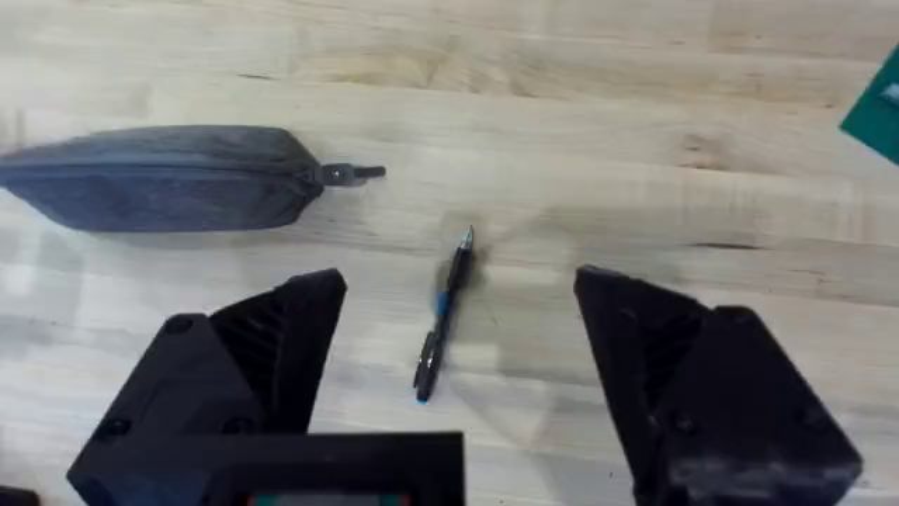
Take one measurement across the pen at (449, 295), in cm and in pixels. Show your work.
Real size ≈ 14.4 cm
Opposite edges: (417, 400), (471, 228)
Size in the image = √((471 - 417)² + (400 - 228)²) = 180 px
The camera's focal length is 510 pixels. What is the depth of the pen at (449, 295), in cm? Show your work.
Distance = focal length · real size / size in the image = 510 · 14.4 / 180 = 40.8 cm
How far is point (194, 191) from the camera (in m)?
0.36
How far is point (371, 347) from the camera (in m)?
0.42
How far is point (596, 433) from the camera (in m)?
0.41
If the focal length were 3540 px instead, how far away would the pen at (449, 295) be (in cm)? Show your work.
Distance = focal length · real size / size in the image = 3540 · 14.4 / 180 = 283.2 cm
